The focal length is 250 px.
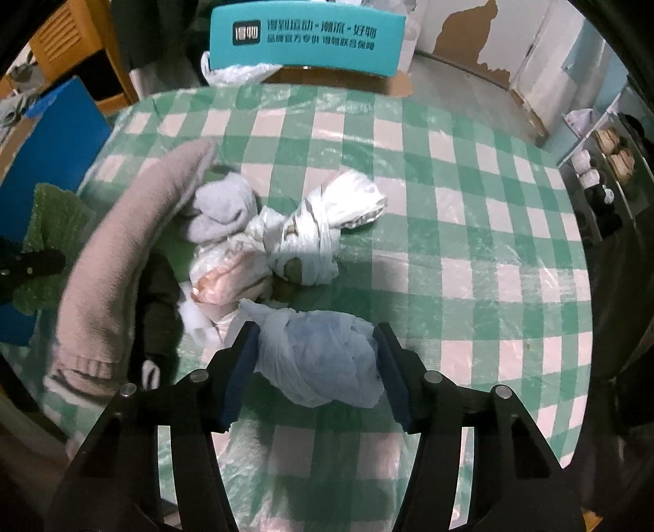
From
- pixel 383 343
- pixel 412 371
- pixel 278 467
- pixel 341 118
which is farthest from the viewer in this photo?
pixel 341 118

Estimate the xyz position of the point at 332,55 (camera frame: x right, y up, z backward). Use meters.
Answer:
(0.027, 0.362, -0.324)

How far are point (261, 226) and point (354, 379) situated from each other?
10.7 centimetres

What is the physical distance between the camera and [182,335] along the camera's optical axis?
161mm

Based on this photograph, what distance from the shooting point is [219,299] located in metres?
0.15

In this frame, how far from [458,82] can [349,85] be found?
1.06m

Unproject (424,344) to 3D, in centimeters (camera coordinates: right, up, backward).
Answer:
(7.9, -5.9, -16.7)

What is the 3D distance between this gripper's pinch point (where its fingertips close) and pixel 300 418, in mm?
66

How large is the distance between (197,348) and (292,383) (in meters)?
0.09

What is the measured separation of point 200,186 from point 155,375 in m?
0.13

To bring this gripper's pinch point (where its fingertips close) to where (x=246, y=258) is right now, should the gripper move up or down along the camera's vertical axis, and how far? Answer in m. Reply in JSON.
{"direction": "up", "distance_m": 0.041}

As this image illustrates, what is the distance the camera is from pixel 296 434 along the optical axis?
5.39 inches

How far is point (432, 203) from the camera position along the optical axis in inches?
8.03

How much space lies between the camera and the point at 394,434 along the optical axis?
0.14 metres

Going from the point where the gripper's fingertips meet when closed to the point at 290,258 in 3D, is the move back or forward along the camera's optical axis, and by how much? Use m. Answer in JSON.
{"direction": "forward", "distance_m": 0.022}

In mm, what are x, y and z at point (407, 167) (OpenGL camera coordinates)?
(85, 91, -212)

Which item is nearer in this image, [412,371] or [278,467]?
[412,371]

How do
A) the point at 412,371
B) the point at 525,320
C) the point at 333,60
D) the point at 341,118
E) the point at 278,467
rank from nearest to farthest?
the point at 412,371, the point at 278,467, the point at 525,320, the point at 341,118, the point at 333,60

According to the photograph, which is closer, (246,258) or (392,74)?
(246,258)

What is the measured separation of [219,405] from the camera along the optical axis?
0.06 meters

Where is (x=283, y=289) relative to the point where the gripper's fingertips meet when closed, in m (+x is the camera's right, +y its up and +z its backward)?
(-0.024, 0.020, -0.038)

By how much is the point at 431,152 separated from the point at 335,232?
0.15 m

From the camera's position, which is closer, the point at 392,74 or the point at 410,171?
the point at 410,171

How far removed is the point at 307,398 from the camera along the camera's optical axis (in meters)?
0.11

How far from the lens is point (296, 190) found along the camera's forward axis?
20.4cm

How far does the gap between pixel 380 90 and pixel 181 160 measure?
44.7cm

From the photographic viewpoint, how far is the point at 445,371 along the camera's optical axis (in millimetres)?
159
